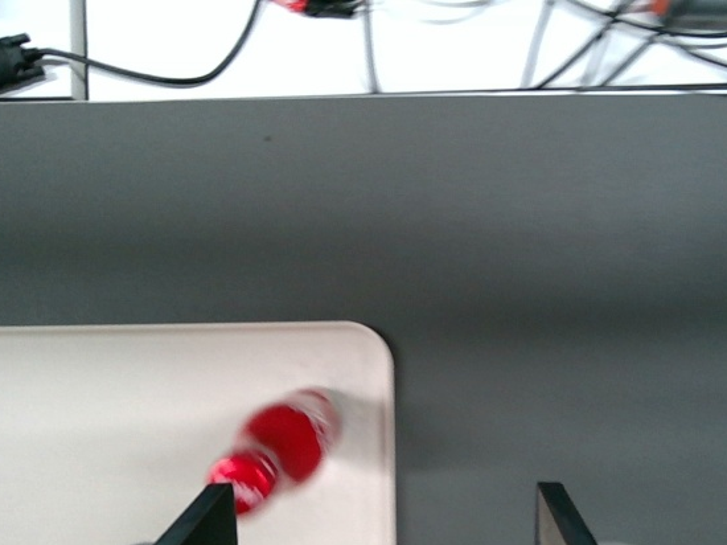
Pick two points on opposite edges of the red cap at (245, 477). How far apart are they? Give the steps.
True span ≈ 3.0 cm
Opposite edges: (226, 456), (265, 499)
Span in the image = √((265 - 226)² + (499 - 456)²) = 58 px
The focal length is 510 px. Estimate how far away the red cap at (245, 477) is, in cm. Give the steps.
Distance = focal length · true span / span in the image = 510 · 3.0 / 58 = 26.4 cm
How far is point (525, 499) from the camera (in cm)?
40.0
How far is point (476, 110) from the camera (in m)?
0.417
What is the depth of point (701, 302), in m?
0.417
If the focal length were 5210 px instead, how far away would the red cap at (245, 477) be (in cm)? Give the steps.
Distance = focal length · true span / span in the image = 5210 · 3.0 / 58 = 269.5 cm
